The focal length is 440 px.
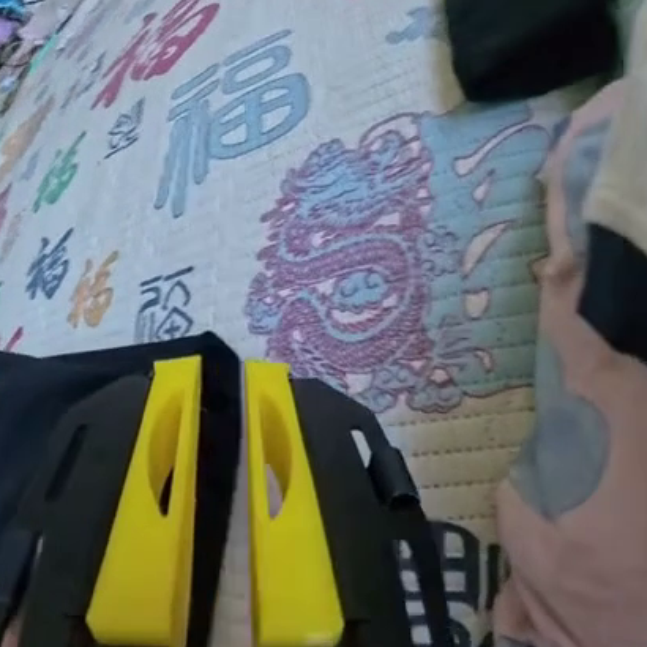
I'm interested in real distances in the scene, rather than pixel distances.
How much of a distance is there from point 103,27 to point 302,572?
2.317 feet

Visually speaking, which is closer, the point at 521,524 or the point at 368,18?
the point at 521,524

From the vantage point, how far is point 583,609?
3.06 inches

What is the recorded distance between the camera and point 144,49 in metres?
0.364

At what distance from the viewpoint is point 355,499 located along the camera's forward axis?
0.256ft

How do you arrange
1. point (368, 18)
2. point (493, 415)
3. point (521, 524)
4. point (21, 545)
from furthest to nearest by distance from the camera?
point (368, 18), point (493, 415), point (521, 524), point (21, 545)

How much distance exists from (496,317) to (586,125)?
0.068 meters

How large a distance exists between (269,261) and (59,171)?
0.300m

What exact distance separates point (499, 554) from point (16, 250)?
0.443 metres

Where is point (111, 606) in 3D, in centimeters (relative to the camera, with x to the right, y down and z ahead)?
(-3.0, 4.2, 5.1)

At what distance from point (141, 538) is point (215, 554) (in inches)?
4.22

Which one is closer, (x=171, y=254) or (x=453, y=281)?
(x=453, y=281)

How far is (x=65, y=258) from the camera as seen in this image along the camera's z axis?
292 mm

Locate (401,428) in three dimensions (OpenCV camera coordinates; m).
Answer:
(0.027, 0.034, 0.147)

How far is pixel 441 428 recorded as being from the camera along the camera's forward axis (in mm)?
142

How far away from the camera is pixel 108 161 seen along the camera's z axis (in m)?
0.311

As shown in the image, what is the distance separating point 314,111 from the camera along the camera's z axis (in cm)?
21.7

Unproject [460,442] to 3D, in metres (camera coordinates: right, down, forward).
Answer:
(0.045, 0.037, 0.138)

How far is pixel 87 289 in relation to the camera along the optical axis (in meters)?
0.263

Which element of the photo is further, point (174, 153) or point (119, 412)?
point (174, 153)

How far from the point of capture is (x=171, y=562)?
0.198 feet

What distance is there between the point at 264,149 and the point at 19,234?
11.91 inches

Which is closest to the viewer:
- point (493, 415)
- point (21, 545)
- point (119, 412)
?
point (21, 545)
